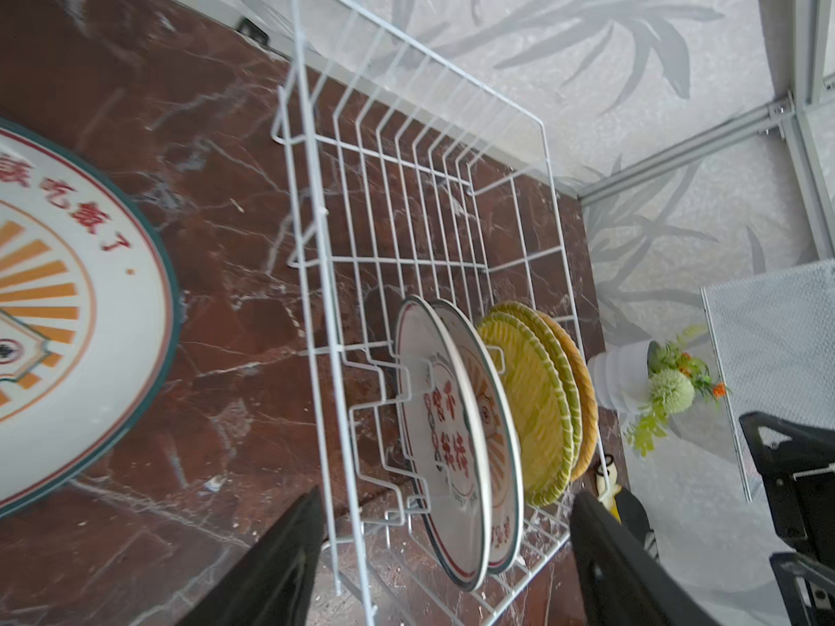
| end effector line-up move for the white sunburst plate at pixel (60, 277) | left: 23.0 cm, up: 1.1 cm |
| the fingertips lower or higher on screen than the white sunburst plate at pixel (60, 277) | lower |
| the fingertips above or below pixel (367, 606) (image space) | above |
